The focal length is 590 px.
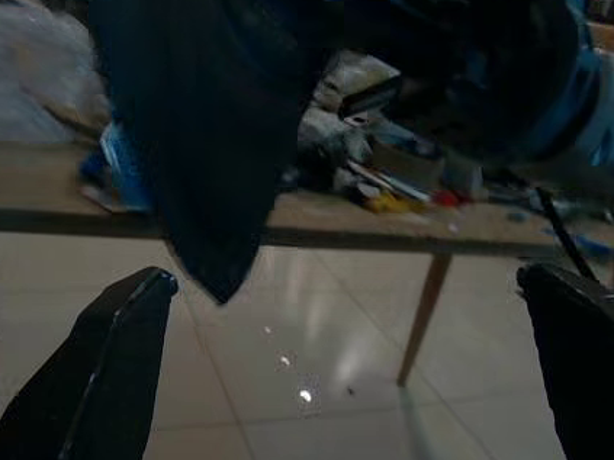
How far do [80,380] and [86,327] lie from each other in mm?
11

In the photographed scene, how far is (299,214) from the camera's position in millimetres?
556

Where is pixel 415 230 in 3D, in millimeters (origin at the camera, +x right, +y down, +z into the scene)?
(109, 0, 593)

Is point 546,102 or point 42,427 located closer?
point 42,427

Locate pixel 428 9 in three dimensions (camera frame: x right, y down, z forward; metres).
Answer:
(0.035, -0.064, 0.169)

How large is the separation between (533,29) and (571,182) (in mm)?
82

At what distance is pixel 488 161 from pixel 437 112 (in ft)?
0.129

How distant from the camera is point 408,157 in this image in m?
0.680

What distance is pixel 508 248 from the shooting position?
64.8 cm

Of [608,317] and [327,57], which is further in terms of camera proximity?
[327,57]

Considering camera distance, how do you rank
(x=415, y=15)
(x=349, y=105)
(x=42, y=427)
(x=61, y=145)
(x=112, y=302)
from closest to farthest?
(x=42, y=427) → (x=112, y=302) → (x=415, y=15) → (x=349, y=105) → (x=61, y=145)

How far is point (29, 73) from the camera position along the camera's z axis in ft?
2.037

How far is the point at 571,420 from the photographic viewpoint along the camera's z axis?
0.087m

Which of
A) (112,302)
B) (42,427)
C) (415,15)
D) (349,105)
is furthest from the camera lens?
(349,105)

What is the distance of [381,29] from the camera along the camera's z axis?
0.167 meters

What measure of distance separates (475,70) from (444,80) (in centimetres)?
1.1

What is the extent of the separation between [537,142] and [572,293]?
0.471 feet

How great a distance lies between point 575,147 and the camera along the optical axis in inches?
8.96

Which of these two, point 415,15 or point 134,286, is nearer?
point 134,286

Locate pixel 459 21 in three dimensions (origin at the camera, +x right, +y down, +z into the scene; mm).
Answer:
(47, -64, 180)

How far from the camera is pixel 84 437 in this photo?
0.071 metres

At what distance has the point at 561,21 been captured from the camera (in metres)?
0.190
